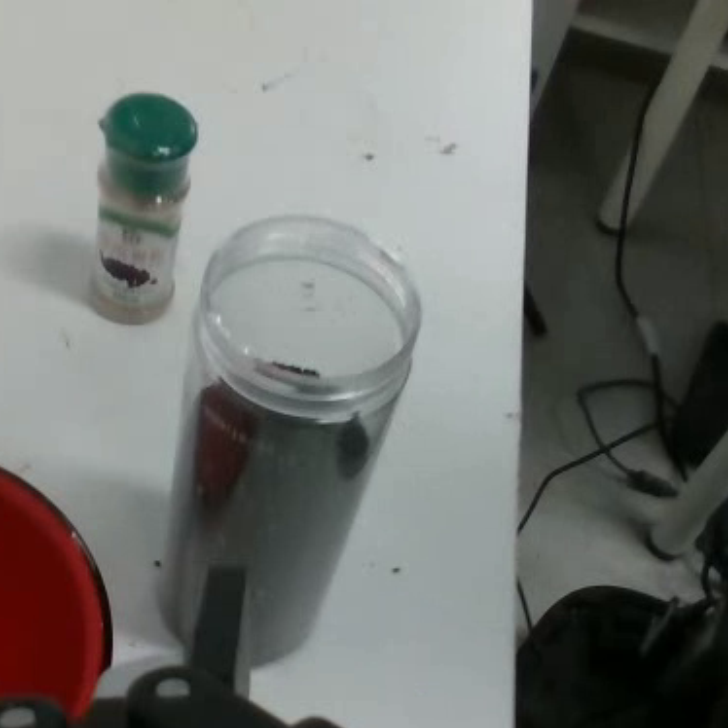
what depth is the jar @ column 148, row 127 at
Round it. 18 inches.
